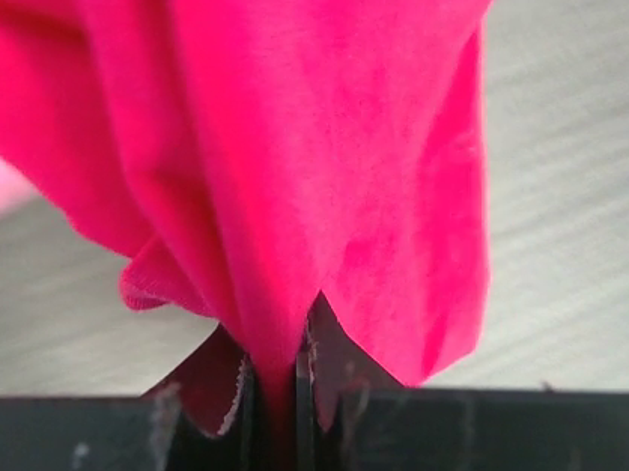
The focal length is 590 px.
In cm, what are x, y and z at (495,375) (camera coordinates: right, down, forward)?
(10.0, 7.8, 33.2)

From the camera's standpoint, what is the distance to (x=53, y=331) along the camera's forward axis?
25.4cm

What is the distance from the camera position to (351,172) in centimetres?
20.5

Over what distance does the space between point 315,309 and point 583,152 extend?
0.775 feet

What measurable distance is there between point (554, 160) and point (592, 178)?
0.089 ft

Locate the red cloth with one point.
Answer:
[265, 85]

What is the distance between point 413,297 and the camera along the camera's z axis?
0.262m

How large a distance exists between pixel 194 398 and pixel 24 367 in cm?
21.0

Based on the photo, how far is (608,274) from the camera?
335mm

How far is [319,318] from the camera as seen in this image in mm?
119

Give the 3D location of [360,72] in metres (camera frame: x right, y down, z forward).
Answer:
(0.016, -0.057, 0.207)

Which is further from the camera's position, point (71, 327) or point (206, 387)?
point (71, 327)

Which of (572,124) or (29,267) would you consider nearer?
(29,267)

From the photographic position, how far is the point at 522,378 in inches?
13.33

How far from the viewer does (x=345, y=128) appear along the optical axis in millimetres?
201

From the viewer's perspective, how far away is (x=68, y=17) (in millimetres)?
191

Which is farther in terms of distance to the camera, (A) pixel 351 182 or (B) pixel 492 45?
(B) pixel 492 45

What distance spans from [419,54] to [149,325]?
0.540 feet
